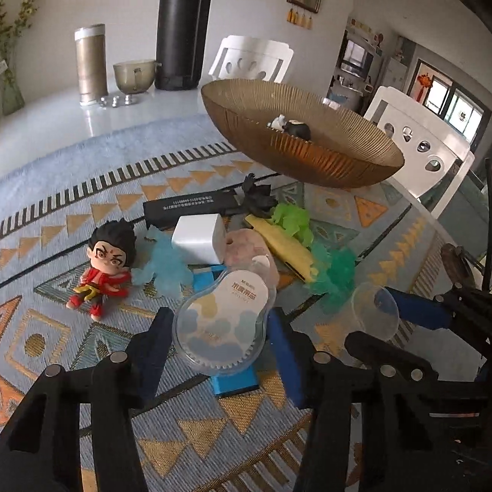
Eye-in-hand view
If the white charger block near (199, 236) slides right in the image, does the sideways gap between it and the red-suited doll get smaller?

No.

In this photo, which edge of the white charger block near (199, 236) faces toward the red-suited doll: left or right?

Left.

